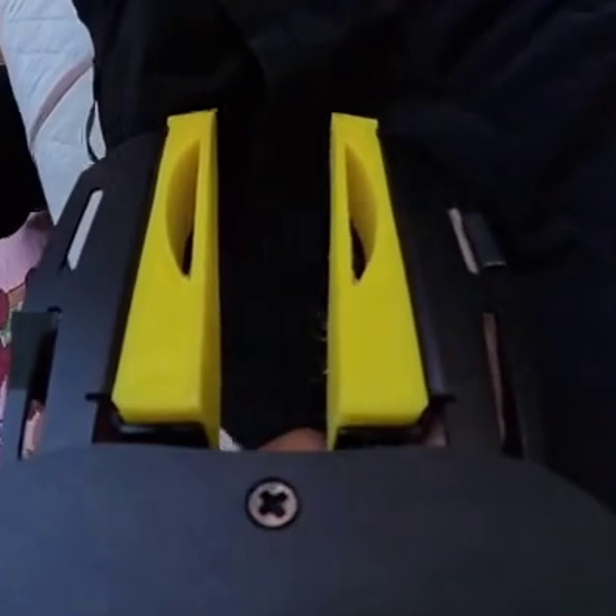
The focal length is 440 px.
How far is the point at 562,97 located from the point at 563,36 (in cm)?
2.4

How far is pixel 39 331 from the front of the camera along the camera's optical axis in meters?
0.07

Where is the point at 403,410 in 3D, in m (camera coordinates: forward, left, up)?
(0.070, -0.015, -0.017)

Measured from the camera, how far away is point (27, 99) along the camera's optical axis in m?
0.24

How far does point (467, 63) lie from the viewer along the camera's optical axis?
0.14m

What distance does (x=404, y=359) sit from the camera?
7.4 cm

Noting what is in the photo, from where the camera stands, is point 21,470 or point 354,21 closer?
point 21,470

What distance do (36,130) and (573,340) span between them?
0.32 metres

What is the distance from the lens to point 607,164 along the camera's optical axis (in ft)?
0.43

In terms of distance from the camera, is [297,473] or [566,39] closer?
[297,473]

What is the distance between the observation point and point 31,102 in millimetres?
237

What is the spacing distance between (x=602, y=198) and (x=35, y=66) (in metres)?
0.34

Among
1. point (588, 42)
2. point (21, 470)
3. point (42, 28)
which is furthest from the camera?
point (42, 28)

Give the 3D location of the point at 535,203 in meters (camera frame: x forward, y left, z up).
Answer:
(0.144, -0.083, 0.033)

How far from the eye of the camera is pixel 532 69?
0.435 feet

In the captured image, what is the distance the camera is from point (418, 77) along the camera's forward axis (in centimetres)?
14.7

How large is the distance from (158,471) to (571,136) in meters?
0.16

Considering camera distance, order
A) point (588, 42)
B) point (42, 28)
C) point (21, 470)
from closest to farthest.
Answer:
point (21, 470), point (588, 42), point (42, 28)

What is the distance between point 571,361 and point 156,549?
0.15 m

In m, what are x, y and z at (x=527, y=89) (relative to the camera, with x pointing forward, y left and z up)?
(0.135, -0.083, 0.074)

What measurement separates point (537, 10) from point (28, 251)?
588 mm

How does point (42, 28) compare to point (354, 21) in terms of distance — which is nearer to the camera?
point (354, 21)

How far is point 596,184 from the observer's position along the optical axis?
13.6 cm
